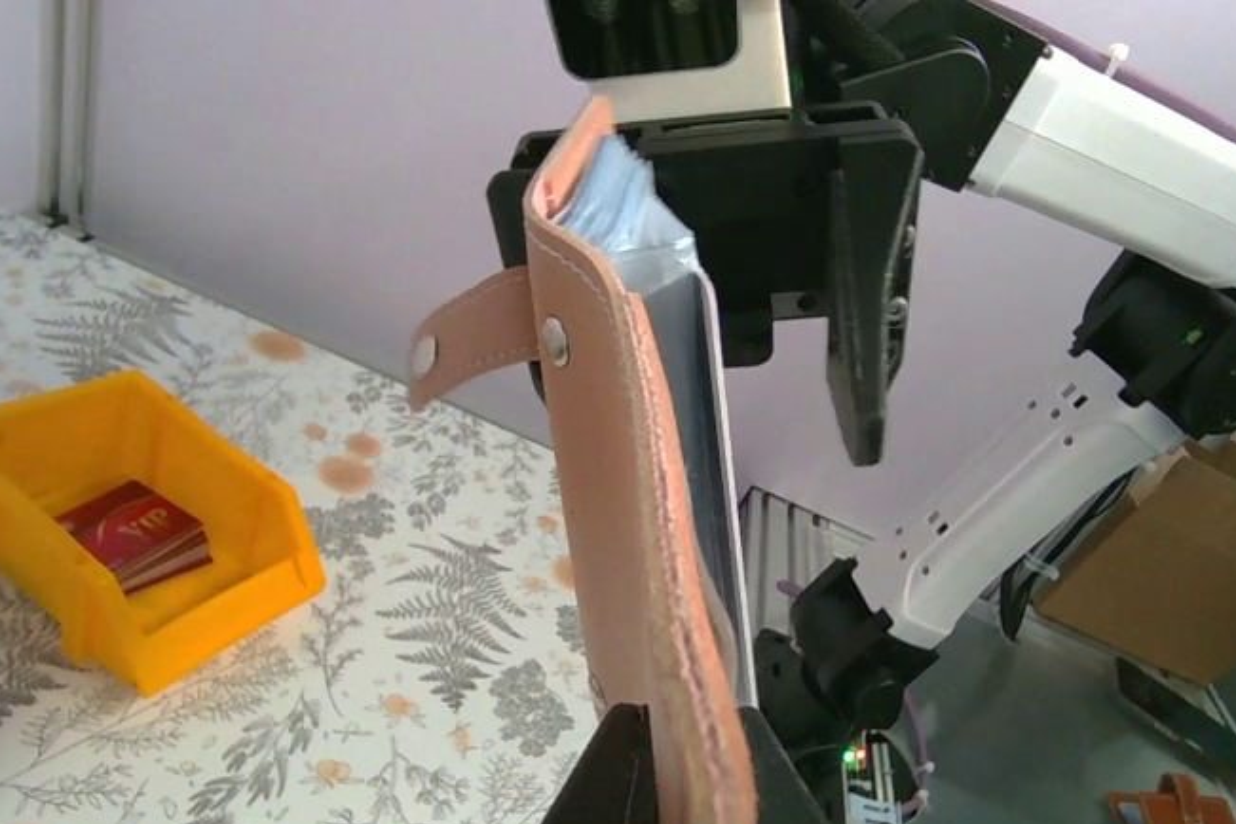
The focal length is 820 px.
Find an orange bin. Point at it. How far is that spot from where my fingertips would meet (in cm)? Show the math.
Where the fingertips would meet: pixel (687, 750), depth ≈ 9.5 cm
Orange bin: pixel (38, 450), depth ≈ 47.3 cm
Ahead = object depth - fingertip depth = 47.3 - 9.5 = 37.8 cm
Right of the fingertips ≈ -37.0 cm
Down from the fingertips ≈ -3.6 cm
Straight-line distance = sqrt(ahead^2 + right^2 + down^2) = sqrt(37.8^2 + (-37.0)^2 + (-3.6)^2) = 53.0 cm
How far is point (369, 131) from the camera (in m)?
0.724
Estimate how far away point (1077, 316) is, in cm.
73.8
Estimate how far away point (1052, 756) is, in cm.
71.9
